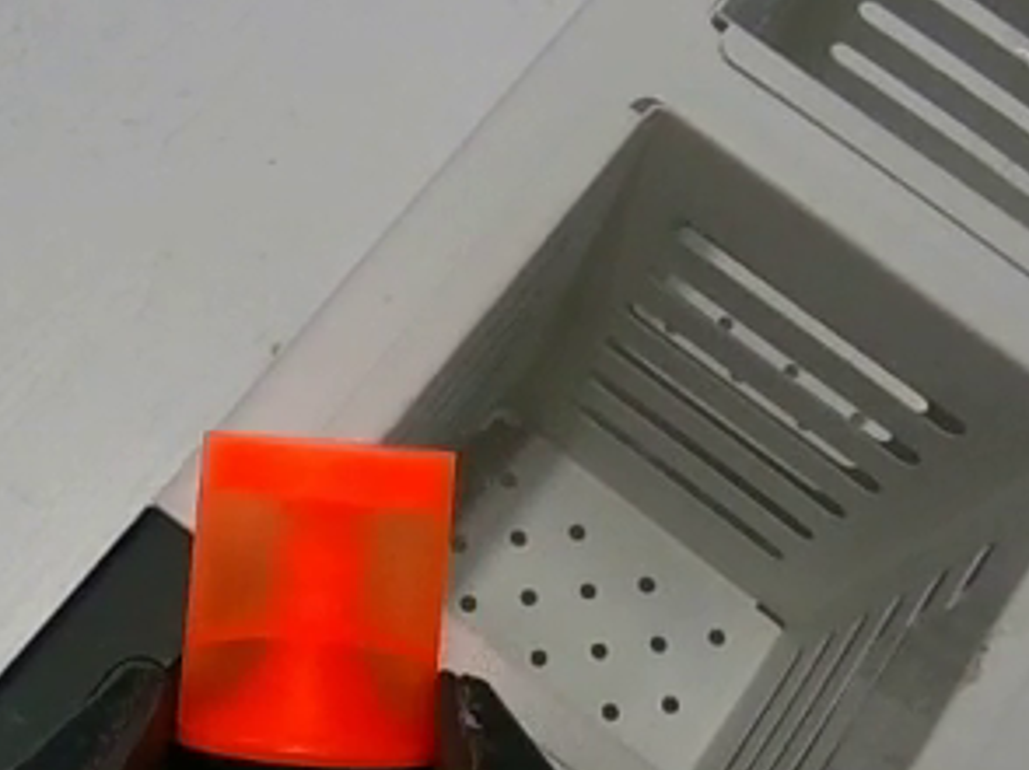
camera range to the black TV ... black TV not visible
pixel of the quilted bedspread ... not in view
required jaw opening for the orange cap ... 1.0 inches
